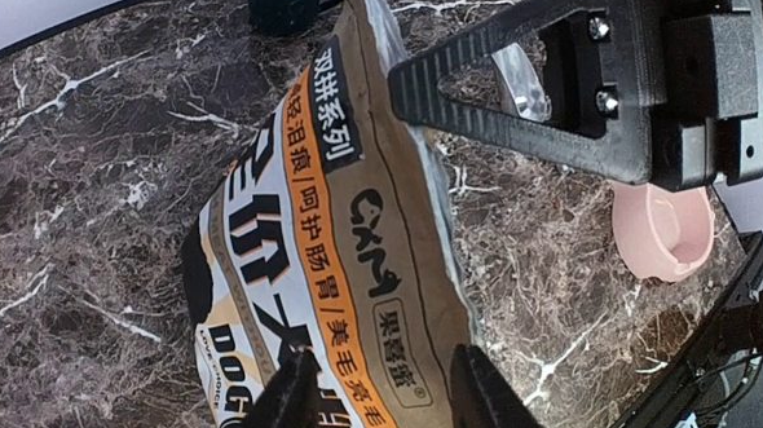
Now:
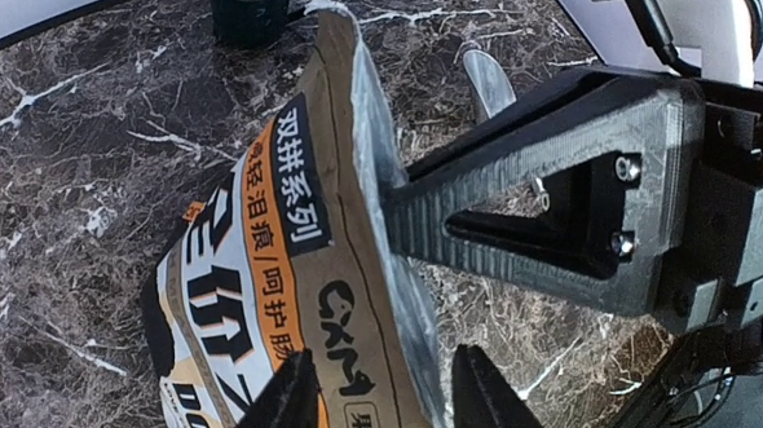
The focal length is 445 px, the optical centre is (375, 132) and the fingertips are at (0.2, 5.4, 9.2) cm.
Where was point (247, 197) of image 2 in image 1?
[287, 128]
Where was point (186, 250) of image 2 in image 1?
[229, 188]
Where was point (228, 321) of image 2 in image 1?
[267, 243]
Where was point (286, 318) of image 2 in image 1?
[321, 230]
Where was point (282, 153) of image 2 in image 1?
[319, 85]
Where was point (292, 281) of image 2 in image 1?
[327, 195]
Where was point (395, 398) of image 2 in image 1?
[419, 289]
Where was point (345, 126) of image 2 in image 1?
[370, 47]
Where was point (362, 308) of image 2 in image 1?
[390, 209]
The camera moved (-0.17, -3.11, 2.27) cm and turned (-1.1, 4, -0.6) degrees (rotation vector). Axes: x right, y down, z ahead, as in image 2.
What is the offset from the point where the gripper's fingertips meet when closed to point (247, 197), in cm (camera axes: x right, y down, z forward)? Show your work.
Match in image 1: (287, 128)
Lens distortion: small
With the camera's turn undone = (287, 128) rotated by (1.1, -4, 0.6) degrees = (254, 118)
Disparity in y = 118 - 197 = -79 px
Pixels from centre = 118 - 132 = -14 px
Depth = (focal length × move down - pixels from centre × move ahead) / disparity = (445 × (-3.11) - (-14) × 2.27) / (-79) = (-1383.95 - (-31.78)) / (-79) = -1352.17 / (-79) = 17.1 cm
Right of the camera ≈ -5.1 cm
Down from the camera ≈ 2.6 cm
Offset = (right, down, depth) - fingertips = (-5.1, 2.6, 17.1) - (0.2, 5.4, 9.2) = (-5.3, -2.8, 7.9) cm
Between the fingers? no
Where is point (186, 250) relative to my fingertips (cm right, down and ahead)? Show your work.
Match in image 1: (229, 188)
Lens distortion: too large to triangulate
Depth by eye ≈ 19.1 cm
Right of the camera ≈ -8.9 cm
Down from the camera ≈ 5.5 cm
Offset = (right, down, depth) - fingertips = (-8.9, 5.5, 19.1) - (0.2, 5.4, 9.2) = (-9.1, 0.1, 9.9) cm
Between the fingers? no
